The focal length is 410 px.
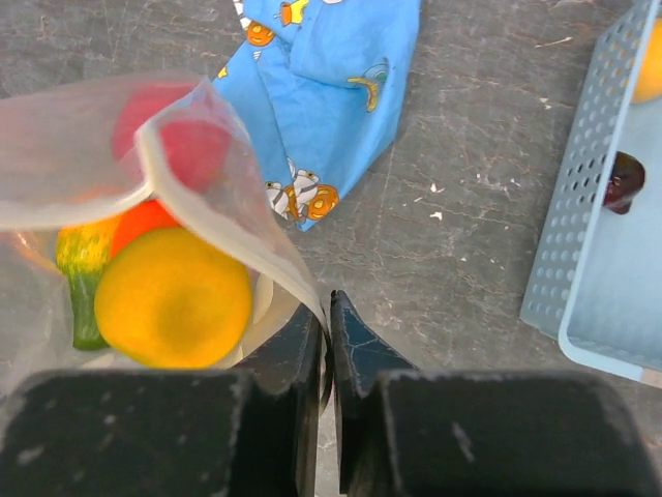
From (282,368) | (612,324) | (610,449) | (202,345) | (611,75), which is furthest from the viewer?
(612,324)

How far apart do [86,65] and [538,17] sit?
41.6 cm

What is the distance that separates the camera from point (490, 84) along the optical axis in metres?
0.364

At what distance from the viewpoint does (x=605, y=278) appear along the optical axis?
1.185ft

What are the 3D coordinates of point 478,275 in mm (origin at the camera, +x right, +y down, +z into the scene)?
(134, 24, 365)

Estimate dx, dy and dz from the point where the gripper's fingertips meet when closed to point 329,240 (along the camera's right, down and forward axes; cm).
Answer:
(0.1, -2.5, 21.6)

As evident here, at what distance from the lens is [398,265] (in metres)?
0.366

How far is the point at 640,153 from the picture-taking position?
14.22 inches

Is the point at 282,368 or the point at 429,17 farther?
the point at 429,17

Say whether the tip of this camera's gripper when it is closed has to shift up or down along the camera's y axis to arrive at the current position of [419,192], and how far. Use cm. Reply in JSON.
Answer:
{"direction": "up", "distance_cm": 6.9}

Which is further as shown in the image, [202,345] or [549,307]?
[549,307]

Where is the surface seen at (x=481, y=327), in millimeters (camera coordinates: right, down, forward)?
(137, 71, 365)

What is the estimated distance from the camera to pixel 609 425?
0.032 m

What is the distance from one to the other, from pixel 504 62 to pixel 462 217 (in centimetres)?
14.6

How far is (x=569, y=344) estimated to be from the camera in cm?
28.1

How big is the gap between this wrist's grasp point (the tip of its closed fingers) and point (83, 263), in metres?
0.135

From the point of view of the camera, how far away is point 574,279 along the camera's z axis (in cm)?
28.2

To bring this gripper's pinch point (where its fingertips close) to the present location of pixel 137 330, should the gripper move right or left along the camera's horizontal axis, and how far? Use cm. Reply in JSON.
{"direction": "left", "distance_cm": 8.8}

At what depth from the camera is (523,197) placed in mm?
364

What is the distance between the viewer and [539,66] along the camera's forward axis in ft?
1.193

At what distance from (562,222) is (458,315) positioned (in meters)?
0.116

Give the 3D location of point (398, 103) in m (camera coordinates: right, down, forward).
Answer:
(0.054, -0.117, 0.322)

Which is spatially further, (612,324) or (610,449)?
(612,324)

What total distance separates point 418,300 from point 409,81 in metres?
0.199

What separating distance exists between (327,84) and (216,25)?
11.7cm

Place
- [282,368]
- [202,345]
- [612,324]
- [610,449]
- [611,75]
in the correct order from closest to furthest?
[610,449], [282,368], [202,345], [611,75], [612,324]

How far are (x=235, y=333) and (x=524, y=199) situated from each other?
0.290 m
